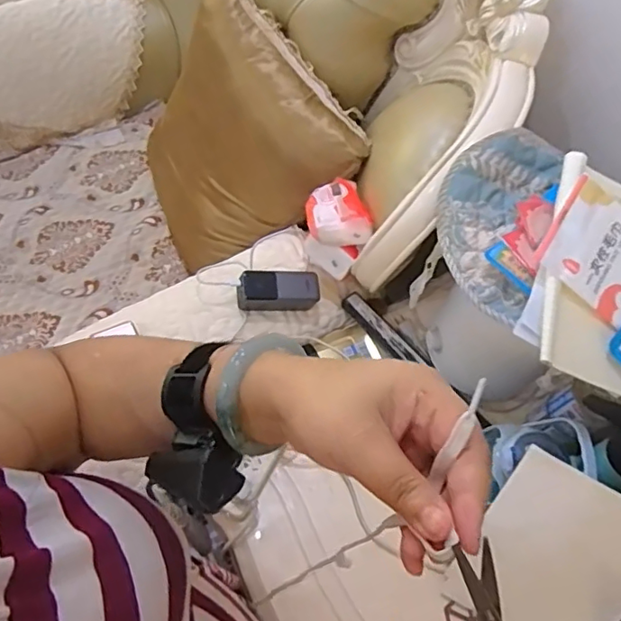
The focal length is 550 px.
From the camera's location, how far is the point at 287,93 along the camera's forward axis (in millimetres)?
967

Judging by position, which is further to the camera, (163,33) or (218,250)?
(163,33)

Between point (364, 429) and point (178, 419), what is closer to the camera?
point (364, 429)

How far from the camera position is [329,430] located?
0.898 feet

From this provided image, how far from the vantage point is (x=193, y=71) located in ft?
3.56

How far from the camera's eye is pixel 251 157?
1056 mm

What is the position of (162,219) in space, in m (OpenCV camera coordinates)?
(-0.353, -0.217, 1.269)

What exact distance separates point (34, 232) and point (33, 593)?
111.9 centimetres

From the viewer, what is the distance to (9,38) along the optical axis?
1218mm

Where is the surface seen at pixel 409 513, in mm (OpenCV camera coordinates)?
(44, 92, 256)

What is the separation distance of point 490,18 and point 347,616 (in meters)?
0.87

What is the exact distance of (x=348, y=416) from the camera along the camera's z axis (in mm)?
275

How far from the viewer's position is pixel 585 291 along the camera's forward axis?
63.6 centimetres

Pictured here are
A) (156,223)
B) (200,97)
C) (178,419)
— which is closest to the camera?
(178,419)

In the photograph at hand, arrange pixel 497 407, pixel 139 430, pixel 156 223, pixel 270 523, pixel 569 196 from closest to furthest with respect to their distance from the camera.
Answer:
pixel 139 430 → pixel 569 196 → pixel 270 523 → pixel 497 407 → pixel 156 223

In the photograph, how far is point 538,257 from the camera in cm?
62.7

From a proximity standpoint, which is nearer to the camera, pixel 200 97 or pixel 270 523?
pixel 270 523

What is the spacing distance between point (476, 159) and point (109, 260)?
828 mm

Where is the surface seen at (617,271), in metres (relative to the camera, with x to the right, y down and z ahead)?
(0.351, -0.046, 0.651)

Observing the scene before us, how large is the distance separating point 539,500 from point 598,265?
0.966ft

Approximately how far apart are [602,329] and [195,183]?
82.2 cm

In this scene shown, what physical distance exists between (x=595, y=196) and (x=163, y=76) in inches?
45.43

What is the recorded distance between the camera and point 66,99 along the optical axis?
51.87 inches
